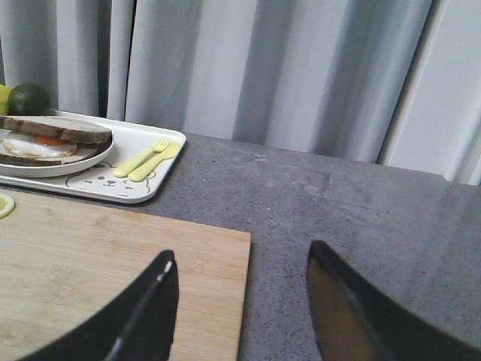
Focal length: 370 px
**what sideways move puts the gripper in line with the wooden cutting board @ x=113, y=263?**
128 mm to the left

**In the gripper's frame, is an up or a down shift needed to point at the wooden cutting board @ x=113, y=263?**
down

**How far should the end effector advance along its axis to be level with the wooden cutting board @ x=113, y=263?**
approximately 216 mm

